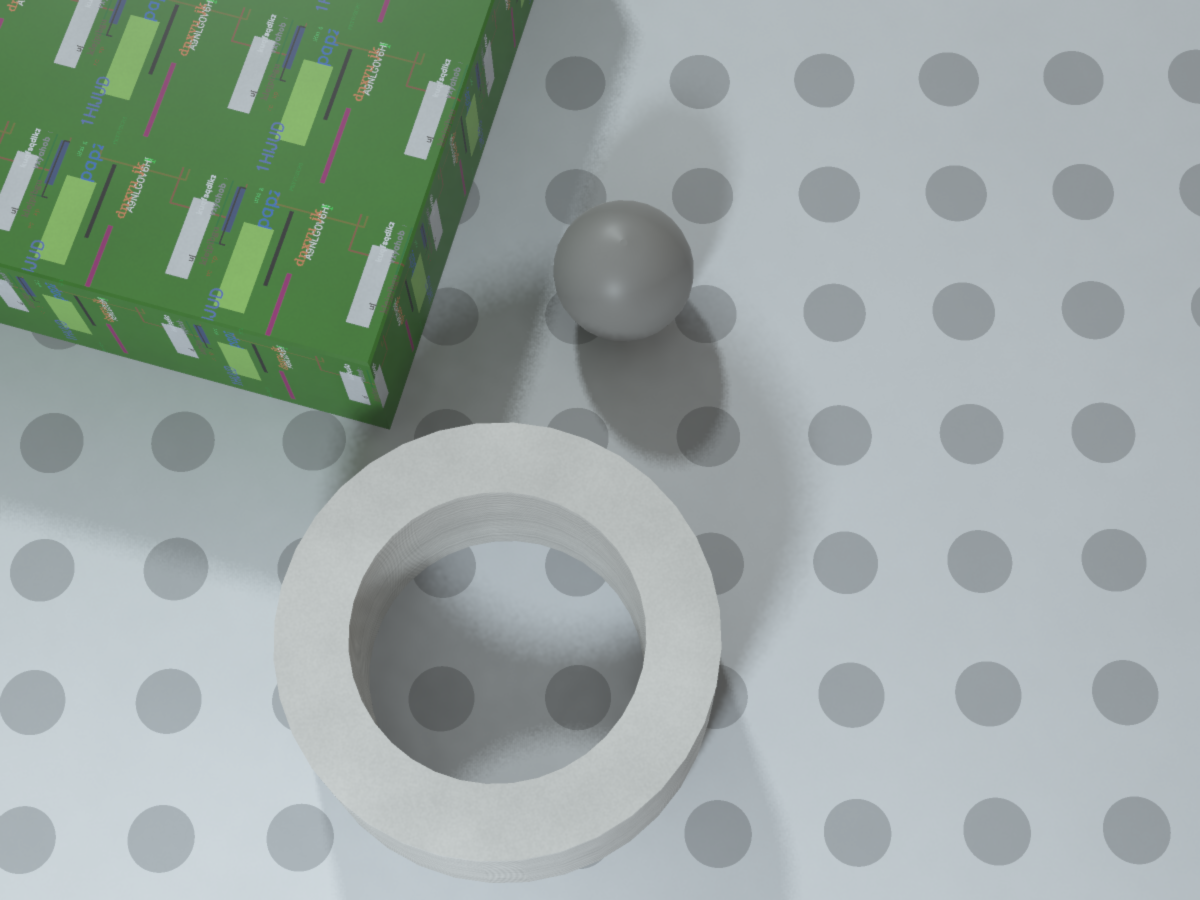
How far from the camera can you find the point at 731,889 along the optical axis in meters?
0.569

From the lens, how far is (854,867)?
571mm

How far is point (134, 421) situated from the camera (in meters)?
0.611

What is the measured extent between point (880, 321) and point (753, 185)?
0.056 meters

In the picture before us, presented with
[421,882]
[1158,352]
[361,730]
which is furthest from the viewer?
[1158,352]

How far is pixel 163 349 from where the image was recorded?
0.598m

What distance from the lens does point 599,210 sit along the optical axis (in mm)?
593

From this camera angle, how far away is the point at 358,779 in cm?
53.1

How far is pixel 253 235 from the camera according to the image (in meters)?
0.570

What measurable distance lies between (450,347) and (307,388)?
47 mm

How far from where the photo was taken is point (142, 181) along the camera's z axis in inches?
22.63

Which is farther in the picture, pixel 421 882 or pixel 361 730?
pixel 421 882

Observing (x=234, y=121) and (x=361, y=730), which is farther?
(x=234, y=121)

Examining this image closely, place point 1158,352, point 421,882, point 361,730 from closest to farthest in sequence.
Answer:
point 361,730, point 421,882, point 1158,352

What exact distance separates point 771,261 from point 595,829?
186mm

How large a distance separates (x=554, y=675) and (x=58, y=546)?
14.5 centimetres

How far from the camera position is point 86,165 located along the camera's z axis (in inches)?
22.70

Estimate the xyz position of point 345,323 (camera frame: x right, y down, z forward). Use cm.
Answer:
(-6.7, -3.3, 56.2)

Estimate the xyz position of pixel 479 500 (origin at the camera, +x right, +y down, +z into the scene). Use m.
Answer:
(-0.032, 0.013, 0.559)

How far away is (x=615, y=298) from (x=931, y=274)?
0.101 m

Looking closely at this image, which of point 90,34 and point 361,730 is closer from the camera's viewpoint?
point 361,730

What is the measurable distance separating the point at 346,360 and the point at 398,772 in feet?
0.358

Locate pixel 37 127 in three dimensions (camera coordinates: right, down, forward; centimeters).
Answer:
(-15.3, -8.8, 58.0)
